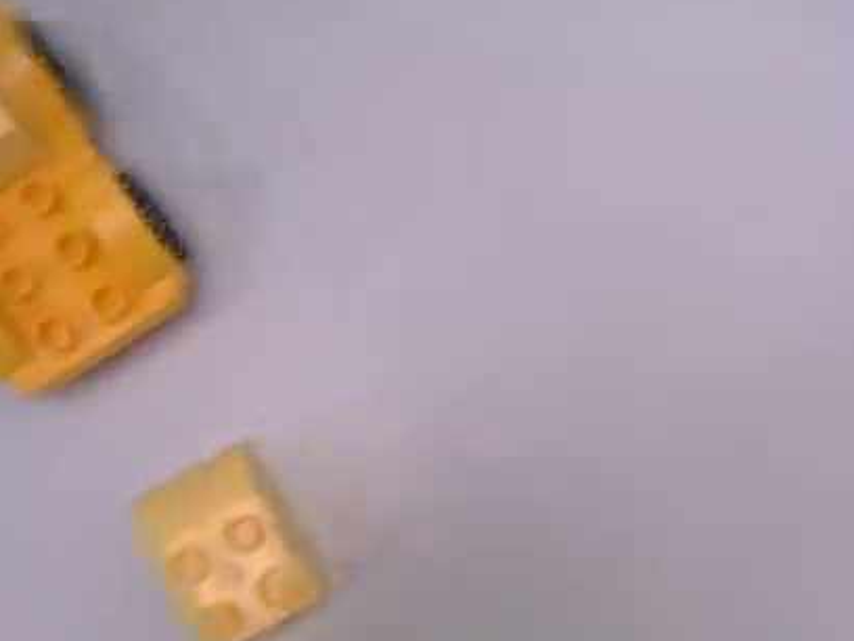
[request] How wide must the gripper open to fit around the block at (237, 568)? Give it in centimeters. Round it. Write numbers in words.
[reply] three centimetres
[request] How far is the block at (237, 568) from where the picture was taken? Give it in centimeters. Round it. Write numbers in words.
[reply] twenty centimetres
